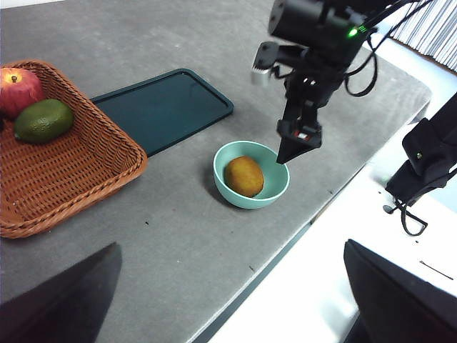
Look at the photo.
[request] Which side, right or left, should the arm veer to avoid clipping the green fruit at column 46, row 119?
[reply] right
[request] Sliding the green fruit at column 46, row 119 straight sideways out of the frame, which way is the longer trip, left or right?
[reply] right
